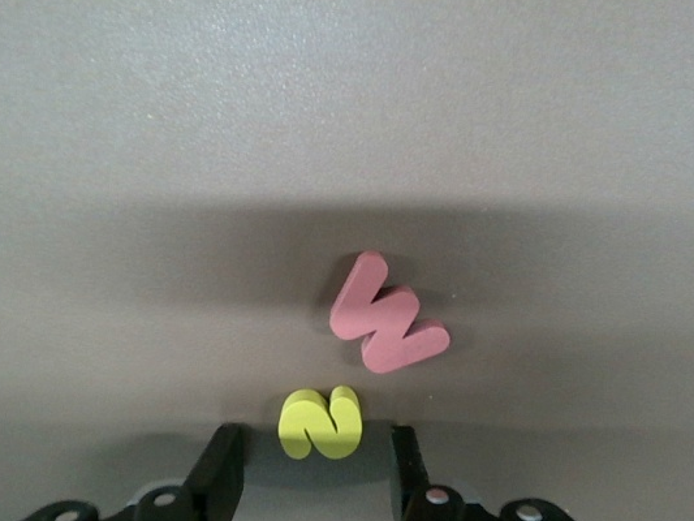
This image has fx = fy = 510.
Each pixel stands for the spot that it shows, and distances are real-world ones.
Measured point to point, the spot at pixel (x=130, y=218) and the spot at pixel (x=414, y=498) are 10 centimetres apart.
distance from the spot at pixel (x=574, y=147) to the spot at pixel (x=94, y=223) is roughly 14 centimetres
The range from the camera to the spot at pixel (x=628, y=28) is 14 centimetres.
